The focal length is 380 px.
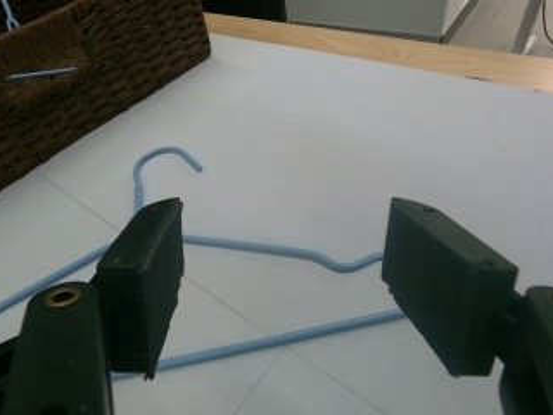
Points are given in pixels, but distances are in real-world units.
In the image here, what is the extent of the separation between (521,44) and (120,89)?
163.5cm

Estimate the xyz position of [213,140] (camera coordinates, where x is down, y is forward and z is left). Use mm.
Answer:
(-60, 336, 57)

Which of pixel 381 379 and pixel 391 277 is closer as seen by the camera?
pixel 391 277

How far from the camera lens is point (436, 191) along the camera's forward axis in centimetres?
26.6

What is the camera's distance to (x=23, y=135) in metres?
0.322

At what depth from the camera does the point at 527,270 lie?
218 mm

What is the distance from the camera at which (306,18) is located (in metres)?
1.827

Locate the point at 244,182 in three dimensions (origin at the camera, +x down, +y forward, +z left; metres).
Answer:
(-0.020, 0.295, 0.026)

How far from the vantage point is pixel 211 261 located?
0.810ft

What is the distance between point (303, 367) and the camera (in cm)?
19.5

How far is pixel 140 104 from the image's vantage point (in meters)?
0.396

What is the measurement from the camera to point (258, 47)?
0.453m

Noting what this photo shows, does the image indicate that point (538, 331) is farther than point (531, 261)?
No

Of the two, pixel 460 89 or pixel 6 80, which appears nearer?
pixel 6 80

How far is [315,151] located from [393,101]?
0.094 m

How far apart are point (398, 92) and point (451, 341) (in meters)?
0.314

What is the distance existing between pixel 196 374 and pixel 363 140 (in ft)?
0.709

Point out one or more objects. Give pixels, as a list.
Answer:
- hanger [265,251]
